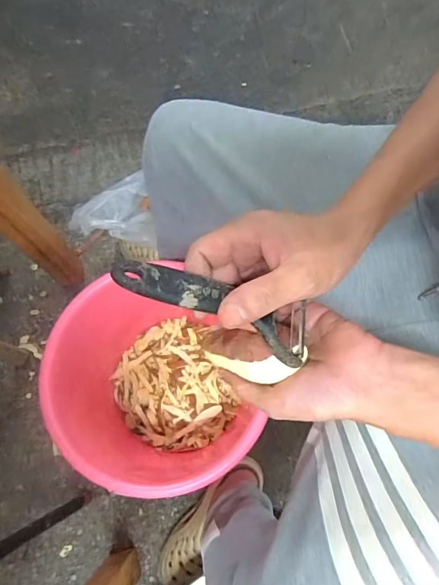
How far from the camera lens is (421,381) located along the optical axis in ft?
0.929

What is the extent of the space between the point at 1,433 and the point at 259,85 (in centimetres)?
113.0

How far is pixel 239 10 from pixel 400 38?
19.36 inches

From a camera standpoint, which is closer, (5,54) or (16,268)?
(16,268)

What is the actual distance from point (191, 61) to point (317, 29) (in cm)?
39.4

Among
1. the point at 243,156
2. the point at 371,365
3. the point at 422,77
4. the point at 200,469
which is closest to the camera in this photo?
the point at 371,365

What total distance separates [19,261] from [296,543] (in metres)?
0.927

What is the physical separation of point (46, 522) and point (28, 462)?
265 millimetres

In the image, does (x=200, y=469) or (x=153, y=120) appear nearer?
(x=153, y=120)

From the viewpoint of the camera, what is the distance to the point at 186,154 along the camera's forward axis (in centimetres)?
51.1

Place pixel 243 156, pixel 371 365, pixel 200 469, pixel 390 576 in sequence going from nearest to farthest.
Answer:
pixel 371 365 → pixel 390 576 → pixel 243 156 → pixel 200 469

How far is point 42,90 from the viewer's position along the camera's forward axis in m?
1.227

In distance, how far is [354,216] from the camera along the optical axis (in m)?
0.293

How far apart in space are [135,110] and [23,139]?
322 mm

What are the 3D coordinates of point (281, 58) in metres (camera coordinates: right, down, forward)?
(0.181, -0.680, 1.213)

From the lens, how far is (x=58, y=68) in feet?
4.034

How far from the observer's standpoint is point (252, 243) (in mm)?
274

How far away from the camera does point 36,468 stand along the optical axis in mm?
912

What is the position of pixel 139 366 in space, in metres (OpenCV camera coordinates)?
(-0.172, 0.162, 0.880)

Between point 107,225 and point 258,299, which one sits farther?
point 107,225

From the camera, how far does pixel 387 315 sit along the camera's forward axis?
419 millimetres

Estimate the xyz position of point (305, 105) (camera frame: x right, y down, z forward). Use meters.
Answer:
(0.246, -0.526, 1.171)

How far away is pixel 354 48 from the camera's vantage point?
4.125 ft
